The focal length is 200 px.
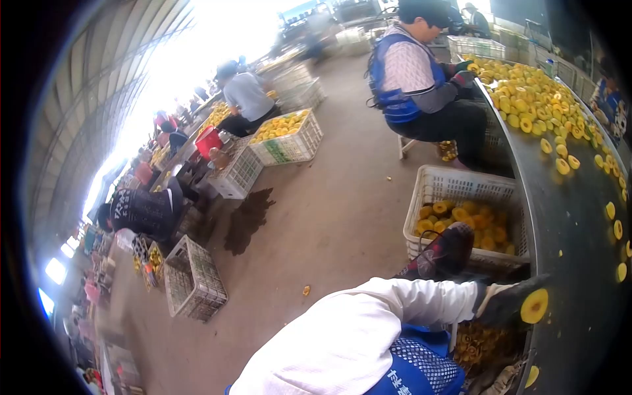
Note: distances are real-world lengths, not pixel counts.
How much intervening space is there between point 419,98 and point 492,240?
0.677m

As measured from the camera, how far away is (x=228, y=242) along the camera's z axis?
1295 mm

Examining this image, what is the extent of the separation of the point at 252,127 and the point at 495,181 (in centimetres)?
218.9

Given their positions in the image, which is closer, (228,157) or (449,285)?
(449,285)

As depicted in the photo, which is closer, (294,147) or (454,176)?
(454,176)

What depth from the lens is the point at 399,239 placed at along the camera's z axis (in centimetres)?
95.7

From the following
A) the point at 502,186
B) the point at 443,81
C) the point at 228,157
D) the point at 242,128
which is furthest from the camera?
the point at 242,128

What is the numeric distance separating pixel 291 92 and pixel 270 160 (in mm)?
929

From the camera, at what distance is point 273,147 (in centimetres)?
147.3

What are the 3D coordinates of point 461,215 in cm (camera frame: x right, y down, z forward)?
(54.8, 4.8, 75.2)

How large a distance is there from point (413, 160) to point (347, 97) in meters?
1.499

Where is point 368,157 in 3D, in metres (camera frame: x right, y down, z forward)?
(0.226, -0.322, 1.357)

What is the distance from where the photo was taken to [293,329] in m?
0.188

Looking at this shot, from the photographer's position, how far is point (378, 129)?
1.580 metres

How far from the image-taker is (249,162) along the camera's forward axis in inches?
61.37

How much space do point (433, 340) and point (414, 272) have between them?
218 mm

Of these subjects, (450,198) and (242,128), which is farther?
(242,128)

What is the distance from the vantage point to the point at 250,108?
1.733m

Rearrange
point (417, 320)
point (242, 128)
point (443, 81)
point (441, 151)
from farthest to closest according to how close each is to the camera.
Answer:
1. point (242, 128)
2. point (441, 151)
3. point (443, 81)
4. point (417, 320)

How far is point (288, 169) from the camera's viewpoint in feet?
5.203

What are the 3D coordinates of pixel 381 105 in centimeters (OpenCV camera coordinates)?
(24.0, -51.1, 94.0)

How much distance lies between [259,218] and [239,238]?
20.1 cm

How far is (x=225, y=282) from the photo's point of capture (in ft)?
3.607
